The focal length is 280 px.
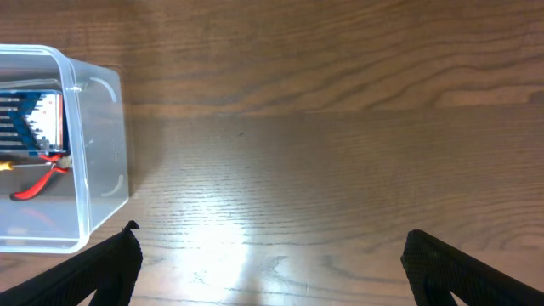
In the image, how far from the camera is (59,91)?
318 millimetres

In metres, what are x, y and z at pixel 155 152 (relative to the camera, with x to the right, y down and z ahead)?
(-0.139, 0.001, 0.335)

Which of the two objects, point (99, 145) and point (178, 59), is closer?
point (99, 145)

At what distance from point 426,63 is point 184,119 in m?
0.279

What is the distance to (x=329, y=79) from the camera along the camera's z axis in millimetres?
309

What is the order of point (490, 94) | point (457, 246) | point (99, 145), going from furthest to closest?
point (457, 246) > point (490, 94) > point (99, 145)

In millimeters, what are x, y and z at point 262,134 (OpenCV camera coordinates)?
(-9, -20, 324)

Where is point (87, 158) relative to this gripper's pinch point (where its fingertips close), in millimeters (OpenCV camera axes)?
(-166, -29, 154)

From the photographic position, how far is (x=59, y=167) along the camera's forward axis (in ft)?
1.112

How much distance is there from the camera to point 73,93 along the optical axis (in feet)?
0.758

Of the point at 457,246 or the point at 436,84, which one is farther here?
the point at 457,246

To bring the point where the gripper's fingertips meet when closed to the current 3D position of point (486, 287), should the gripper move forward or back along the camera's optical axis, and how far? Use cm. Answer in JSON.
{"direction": "back", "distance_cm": 3.4}

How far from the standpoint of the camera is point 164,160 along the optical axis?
0.336m

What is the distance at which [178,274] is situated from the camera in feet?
1.200

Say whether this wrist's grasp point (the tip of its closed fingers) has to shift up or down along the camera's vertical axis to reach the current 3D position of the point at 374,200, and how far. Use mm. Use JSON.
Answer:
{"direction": "down", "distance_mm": 24}

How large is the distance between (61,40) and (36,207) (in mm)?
214

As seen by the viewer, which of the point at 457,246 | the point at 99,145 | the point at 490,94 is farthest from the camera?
the point at 457,246

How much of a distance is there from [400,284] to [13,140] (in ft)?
1.662

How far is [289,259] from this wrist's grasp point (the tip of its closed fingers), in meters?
0.280

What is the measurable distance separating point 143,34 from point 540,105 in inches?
17.72

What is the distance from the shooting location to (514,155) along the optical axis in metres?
0.315

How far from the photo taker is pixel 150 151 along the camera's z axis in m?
0.335

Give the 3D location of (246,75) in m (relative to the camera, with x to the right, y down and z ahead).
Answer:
(-0.026, -0.087, 0.312)

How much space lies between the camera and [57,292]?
0.062 meters

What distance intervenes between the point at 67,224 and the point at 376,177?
0.397 m

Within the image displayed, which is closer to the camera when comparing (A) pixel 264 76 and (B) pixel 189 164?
(A) pixel 264 76

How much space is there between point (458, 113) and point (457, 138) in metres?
0.028
